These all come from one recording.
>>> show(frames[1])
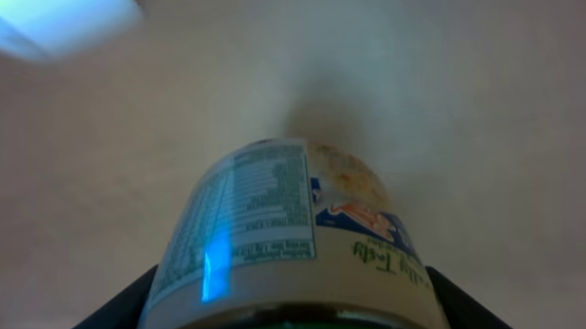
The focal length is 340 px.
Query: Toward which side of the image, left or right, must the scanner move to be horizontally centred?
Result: Right
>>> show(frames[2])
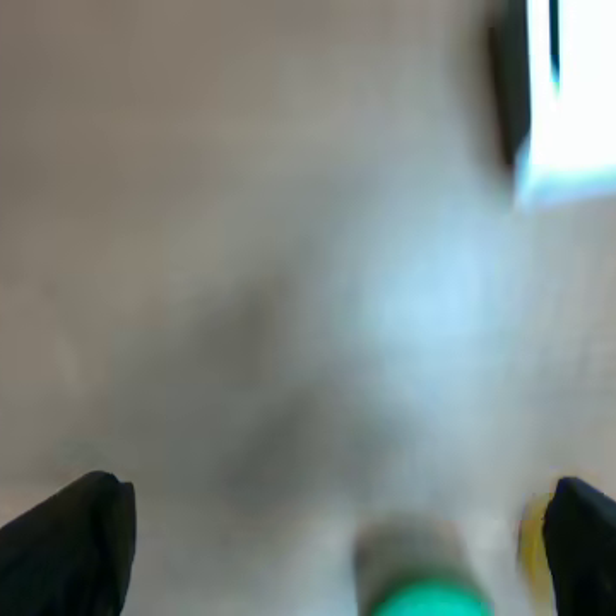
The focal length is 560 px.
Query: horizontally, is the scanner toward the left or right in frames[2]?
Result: Right
